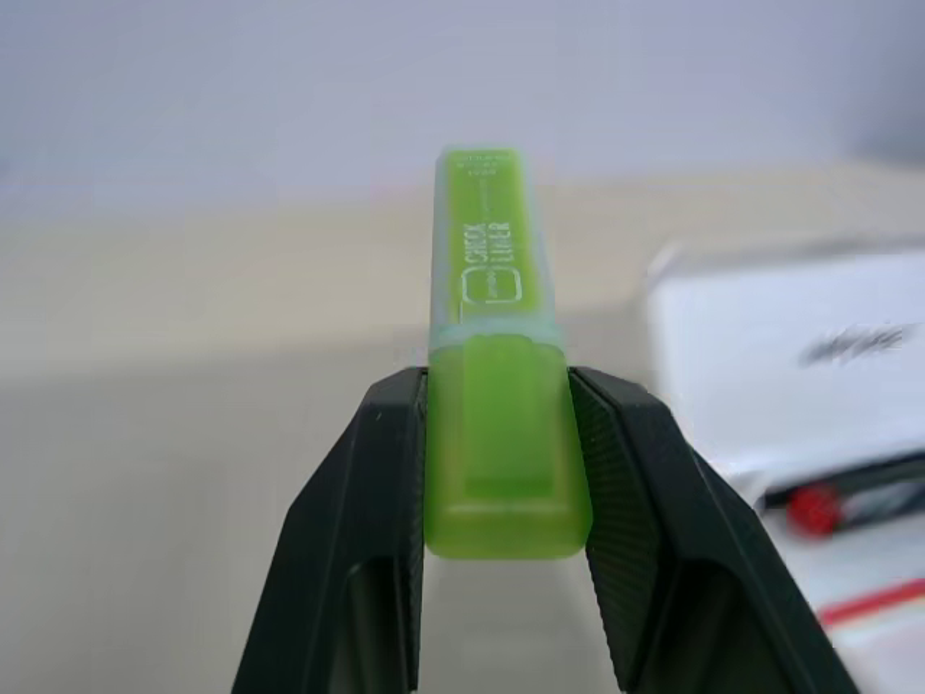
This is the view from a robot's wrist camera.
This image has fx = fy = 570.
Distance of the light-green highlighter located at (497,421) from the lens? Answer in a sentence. The camera sees the light-green highlighter located at (497,421) at a depth of 8.9 centimetres.
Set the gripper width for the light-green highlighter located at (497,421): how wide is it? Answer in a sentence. To fit around the light-green highlighter located at (497,421), the fingers should spread 2.4 centimetres.
